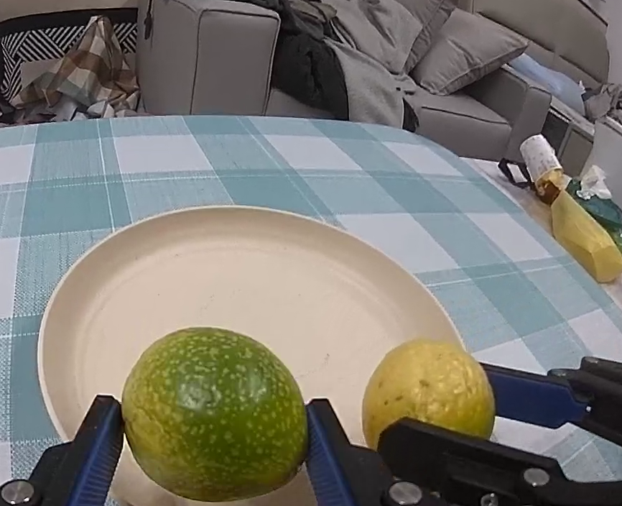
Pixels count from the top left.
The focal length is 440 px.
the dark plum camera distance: No dark plum in view
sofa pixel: (458, 120)
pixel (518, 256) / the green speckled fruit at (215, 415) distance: 14.1 inches
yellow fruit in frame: Yes
